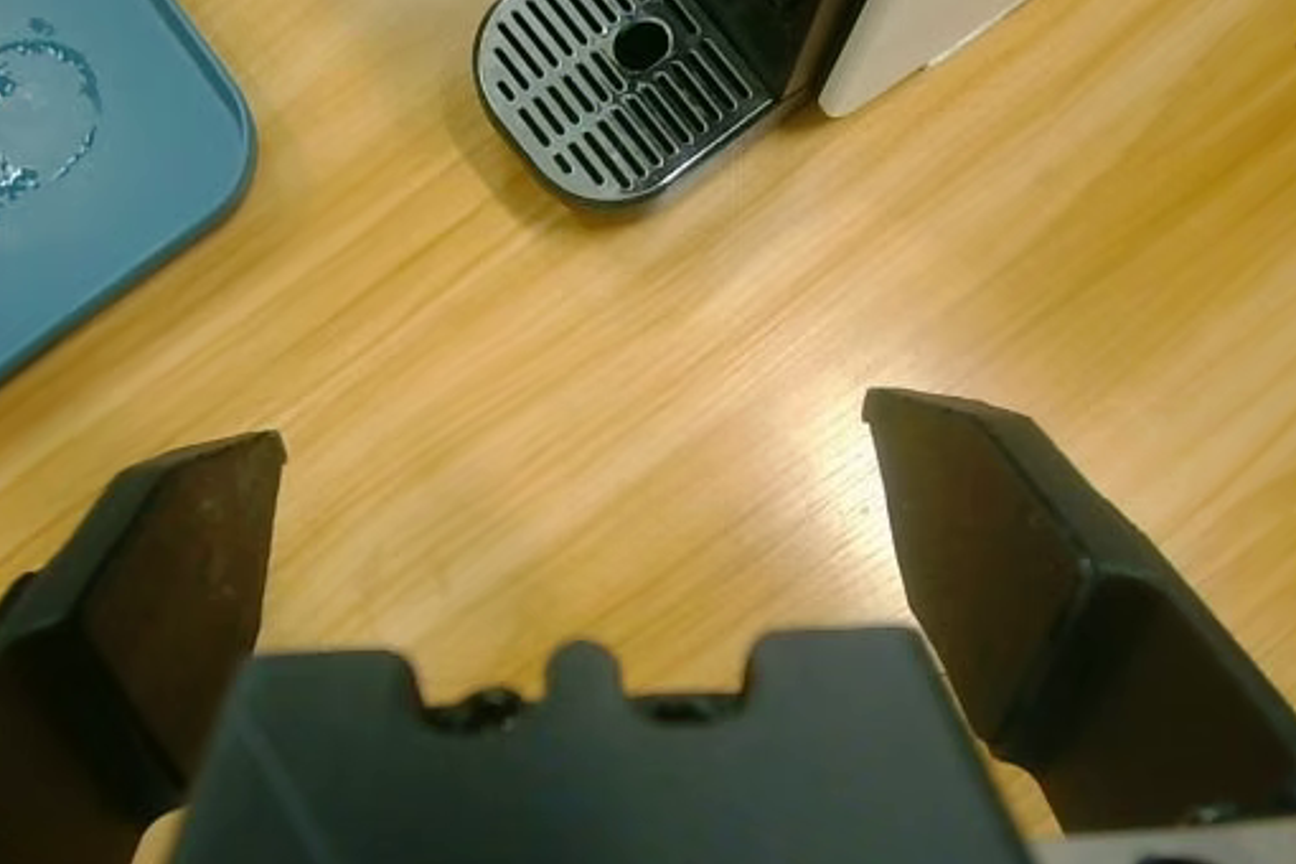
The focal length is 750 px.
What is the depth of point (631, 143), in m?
0.243
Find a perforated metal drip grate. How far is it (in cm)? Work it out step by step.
Location: (608, 80)
Edge pixels: (518, 148), (694, 6)
Span in the image = √((694 - 518)² + (148 - 6)²) = 226 px
Physical span ≈ 7.4 cm
Distance = focal length × physical span / span in the image = 750 × 7.4 / 226 = 24.6 cm
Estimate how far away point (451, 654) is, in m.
0.257
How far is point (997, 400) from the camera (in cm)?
26.0
